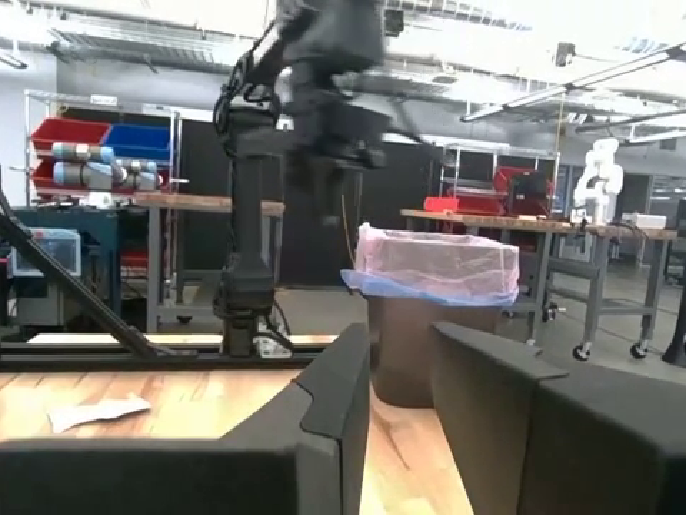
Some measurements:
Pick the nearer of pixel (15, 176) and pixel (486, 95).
Pixel (15, 176)
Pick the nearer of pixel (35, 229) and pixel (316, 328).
Pixel (35, 229)
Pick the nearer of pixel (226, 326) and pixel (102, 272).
Pixel (226, 326)
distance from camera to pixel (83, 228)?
Approximately 8.1 ft
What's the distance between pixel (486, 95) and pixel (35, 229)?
Approximately 16.6 ft
